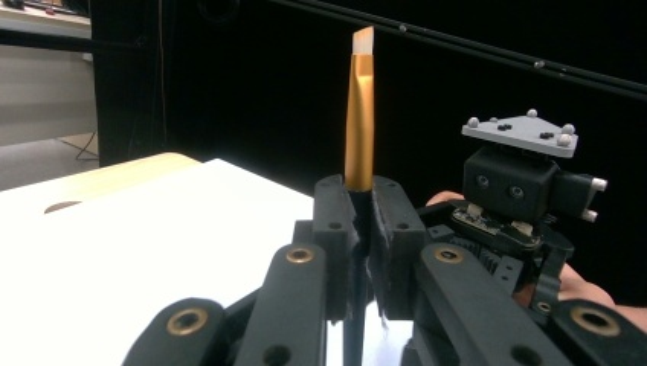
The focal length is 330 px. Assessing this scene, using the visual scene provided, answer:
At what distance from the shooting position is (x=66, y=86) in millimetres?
1451

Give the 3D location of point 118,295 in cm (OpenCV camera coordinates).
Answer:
(-17.4, 9.6, 27.8)

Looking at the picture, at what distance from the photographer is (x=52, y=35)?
95.3 centimetres

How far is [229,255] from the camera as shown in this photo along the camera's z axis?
0.365 metres

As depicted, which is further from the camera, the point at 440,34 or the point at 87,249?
the point at 440,34

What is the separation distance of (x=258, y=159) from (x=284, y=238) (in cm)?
107.5

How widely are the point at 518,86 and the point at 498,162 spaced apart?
0.990 metres

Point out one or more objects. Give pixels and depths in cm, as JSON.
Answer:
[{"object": "paintbrush", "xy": [359, 115], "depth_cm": 9.4}]

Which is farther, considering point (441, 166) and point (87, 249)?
point (441, 166)

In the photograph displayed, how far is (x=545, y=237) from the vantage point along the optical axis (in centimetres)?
18.2

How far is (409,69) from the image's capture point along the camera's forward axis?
1106 mm

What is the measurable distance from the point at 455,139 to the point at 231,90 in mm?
930

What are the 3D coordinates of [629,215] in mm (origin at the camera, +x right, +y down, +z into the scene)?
(923, 102, 987)

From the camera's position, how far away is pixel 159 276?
30.9 cm

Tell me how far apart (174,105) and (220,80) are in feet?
0.765

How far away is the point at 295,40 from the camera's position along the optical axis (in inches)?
49.09

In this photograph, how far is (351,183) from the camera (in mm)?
100

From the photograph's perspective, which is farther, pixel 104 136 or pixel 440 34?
pixel 104 136
